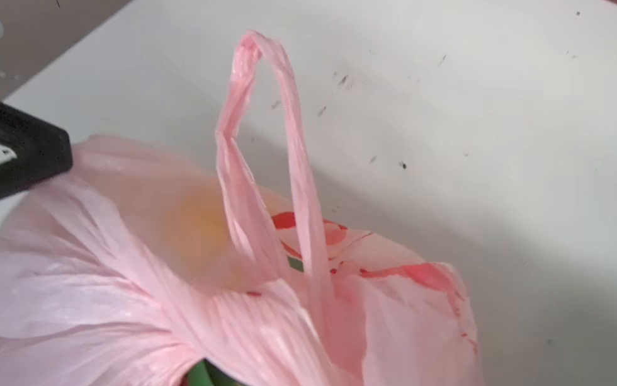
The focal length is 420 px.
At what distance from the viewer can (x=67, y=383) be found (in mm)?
146

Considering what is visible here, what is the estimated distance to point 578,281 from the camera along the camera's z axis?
0.834 ft

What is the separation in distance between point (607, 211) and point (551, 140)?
69 millimetres

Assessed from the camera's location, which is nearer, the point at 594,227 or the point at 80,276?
the point at 80,276

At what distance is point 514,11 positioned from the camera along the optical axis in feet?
1.30

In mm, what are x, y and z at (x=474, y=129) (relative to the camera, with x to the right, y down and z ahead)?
(135, -48, 333)

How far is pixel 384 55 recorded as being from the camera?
39.1 centimetres

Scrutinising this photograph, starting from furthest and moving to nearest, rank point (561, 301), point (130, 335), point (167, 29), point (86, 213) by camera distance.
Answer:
point (167, 29), point (561, 301), point (86, 213), point (130, 335)

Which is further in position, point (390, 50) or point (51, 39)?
point (51, 39)

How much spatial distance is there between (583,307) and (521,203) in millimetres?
81

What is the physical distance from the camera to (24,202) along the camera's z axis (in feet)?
0.56

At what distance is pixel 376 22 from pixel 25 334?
1.181ft

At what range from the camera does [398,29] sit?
0.41 metres

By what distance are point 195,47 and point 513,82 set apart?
28.8 cm

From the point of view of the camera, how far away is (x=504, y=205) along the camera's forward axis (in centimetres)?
29.3

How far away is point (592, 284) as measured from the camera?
9.91 inches

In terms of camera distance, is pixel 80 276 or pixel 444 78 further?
pixel 444 78

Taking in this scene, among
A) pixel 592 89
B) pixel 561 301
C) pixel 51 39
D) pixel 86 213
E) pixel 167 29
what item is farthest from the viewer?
pixel 51 39

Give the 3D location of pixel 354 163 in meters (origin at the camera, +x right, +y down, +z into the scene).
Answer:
(0.038, -0.020, 0.334)

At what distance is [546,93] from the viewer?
1.117 ft

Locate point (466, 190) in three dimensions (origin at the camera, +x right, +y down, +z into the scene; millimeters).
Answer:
(119, -2, 305)

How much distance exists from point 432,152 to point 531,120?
3.47 inches

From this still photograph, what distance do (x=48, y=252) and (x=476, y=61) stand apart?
0.34 metres
